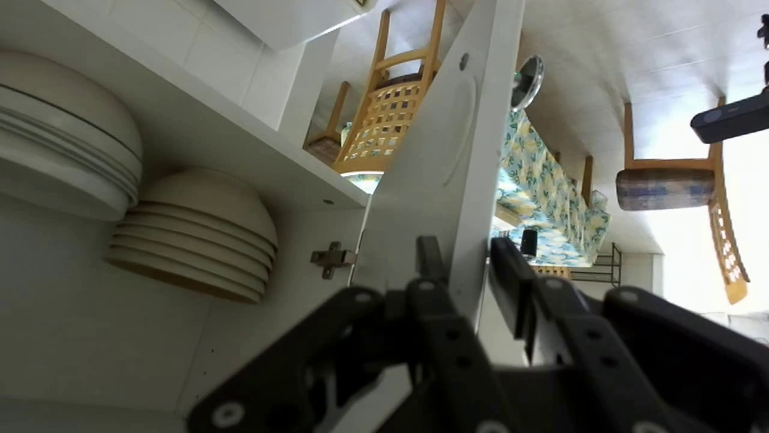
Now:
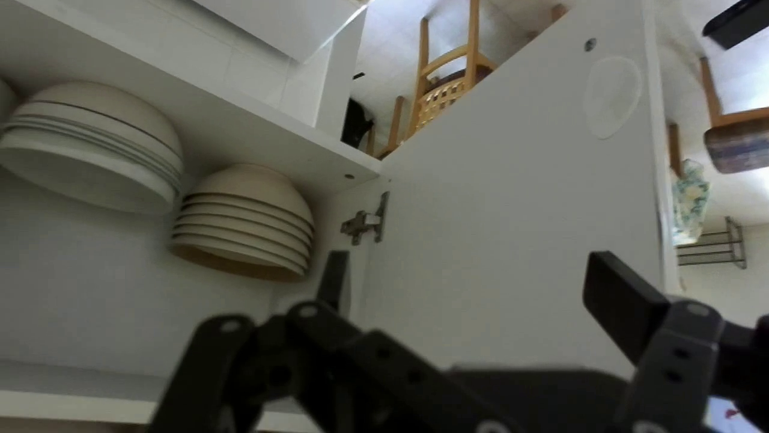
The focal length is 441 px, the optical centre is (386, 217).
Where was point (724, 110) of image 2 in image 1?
[635, 154]
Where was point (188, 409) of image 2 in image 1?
on the gripper
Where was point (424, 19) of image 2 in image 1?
[386, 11]
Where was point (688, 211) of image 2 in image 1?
[589, 239]
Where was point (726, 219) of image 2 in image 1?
[612, 244]
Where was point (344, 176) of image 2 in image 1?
[323, 201]
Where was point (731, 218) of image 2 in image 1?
[616, 244]
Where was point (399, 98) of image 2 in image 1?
[344, 84]
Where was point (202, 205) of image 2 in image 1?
[153, 217]
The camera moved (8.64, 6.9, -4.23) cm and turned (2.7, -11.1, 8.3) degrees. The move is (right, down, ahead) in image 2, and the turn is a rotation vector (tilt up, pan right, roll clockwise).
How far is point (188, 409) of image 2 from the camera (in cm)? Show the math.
In image 1: it moves with the camera, so can't triangulate
Depth: about 8.3 cm
